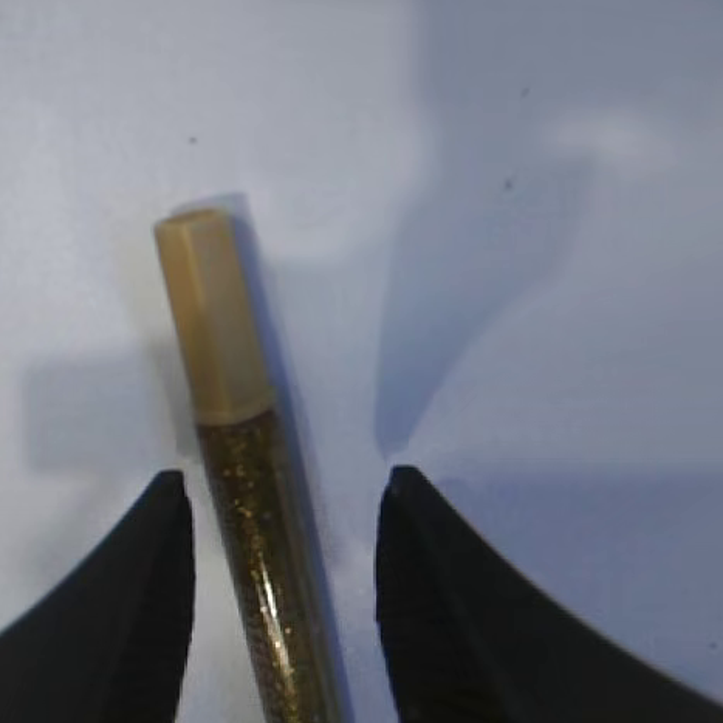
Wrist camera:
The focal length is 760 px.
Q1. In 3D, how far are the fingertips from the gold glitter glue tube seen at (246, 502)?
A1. Looks like 0.7cm.

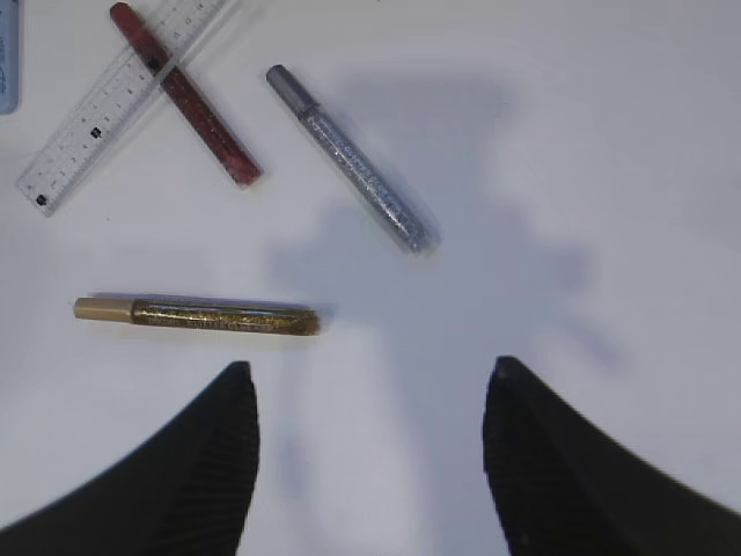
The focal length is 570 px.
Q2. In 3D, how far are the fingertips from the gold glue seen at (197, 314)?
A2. Looks like 19.7cm.

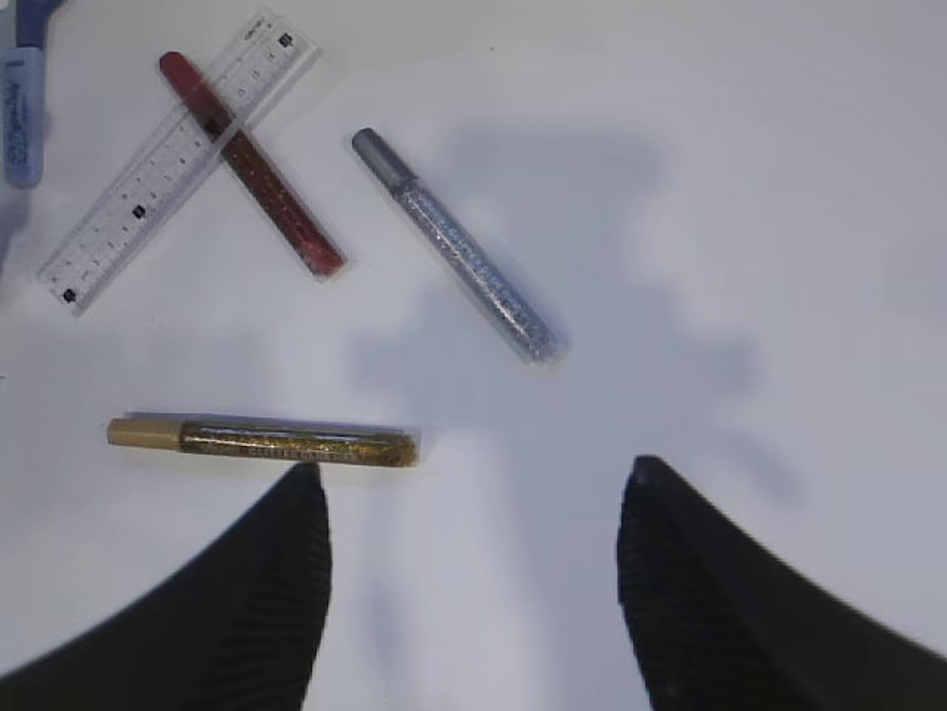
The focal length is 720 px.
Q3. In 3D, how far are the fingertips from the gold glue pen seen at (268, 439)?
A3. Looks like 19.9cm.

